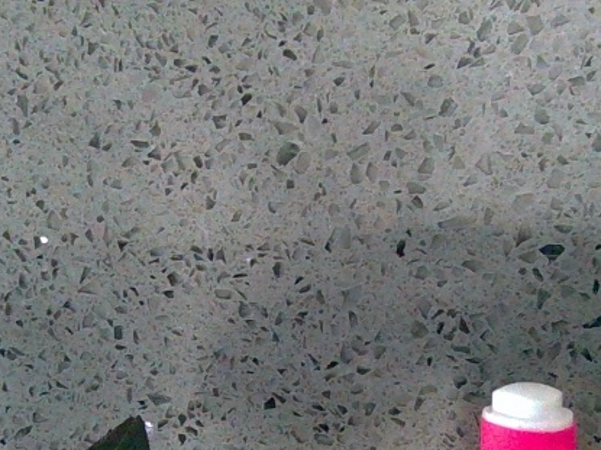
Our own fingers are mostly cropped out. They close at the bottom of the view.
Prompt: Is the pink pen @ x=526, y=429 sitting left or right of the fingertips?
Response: right

